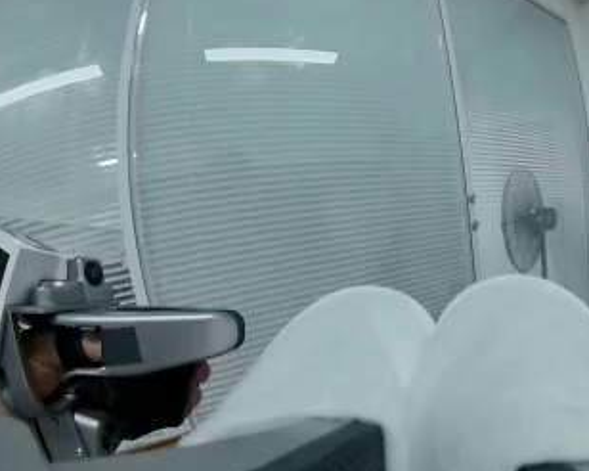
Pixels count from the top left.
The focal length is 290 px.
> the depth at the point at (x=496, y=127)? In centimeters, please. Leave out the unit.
95.3
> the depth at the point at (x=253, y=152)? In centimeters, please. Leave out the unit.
87.2
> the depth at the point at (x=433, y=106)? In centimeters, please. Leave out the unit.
92.4
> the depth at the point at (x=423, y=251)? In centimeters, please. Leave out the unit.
91.3
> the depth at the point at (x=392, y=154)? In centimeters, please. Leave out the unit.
90.8
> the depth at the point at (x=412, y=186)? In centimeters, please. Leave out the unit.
91.3
